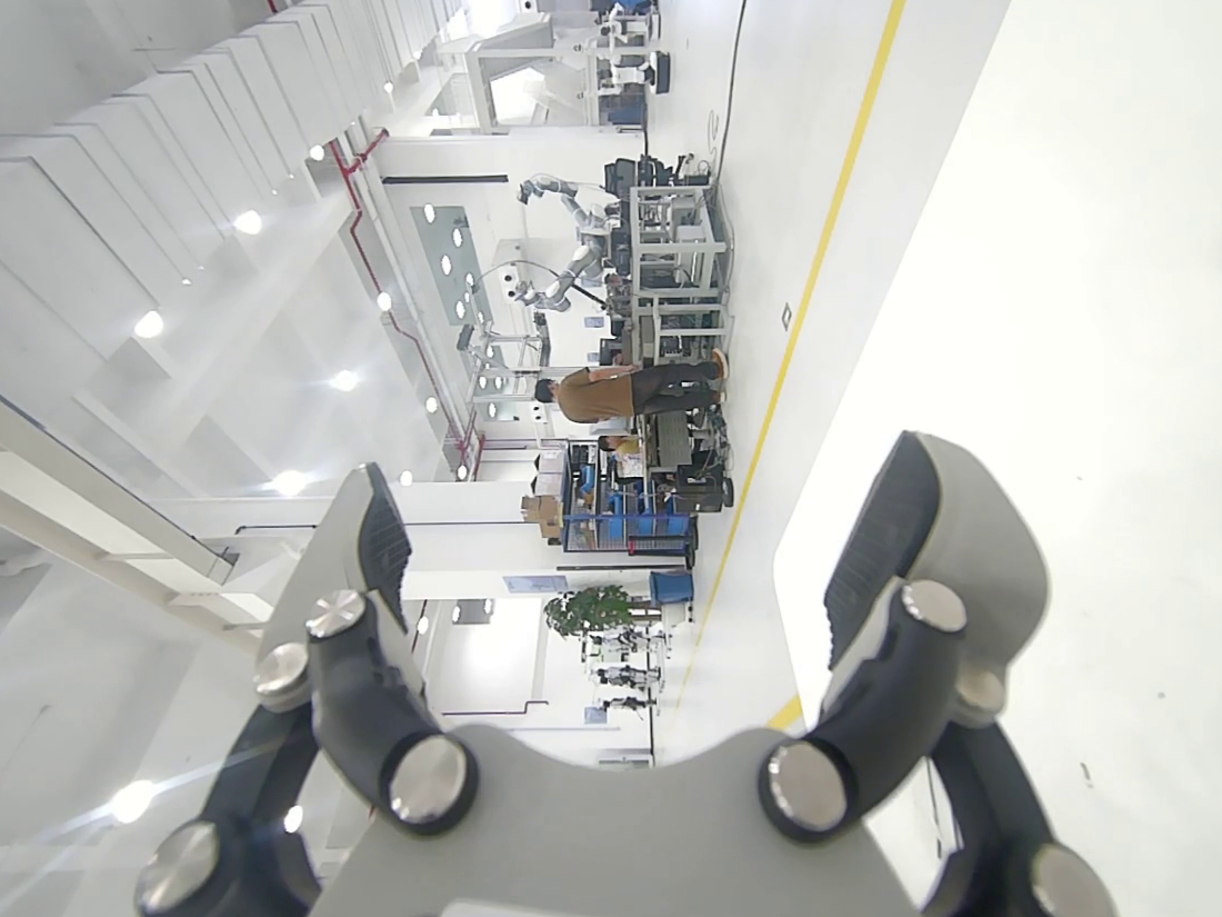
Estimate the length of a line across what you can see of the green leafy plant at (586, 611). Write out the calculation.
Real span ≈ 108.7 cm
Edge pixels: (547, 620), (630, 602)
Apparent span = √((630 - 547)² + (620 - 602)²) = 85 px
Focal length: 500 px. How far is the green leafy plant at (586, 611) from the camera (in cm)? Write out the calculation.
Depth = focal length × real span / apparent span = 500 × 108.7 / 85 = 639.4 cm
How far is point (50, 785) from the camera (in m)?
3.488
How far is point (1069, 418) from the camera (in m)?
0.286
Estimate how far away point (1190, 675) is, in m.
0.225
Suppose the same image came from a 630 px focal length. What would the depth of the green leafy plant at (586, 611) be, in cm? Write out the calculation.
Depth = focal length × real span / apparent span = 630 × 108.7 / 85 = 805.7 cm
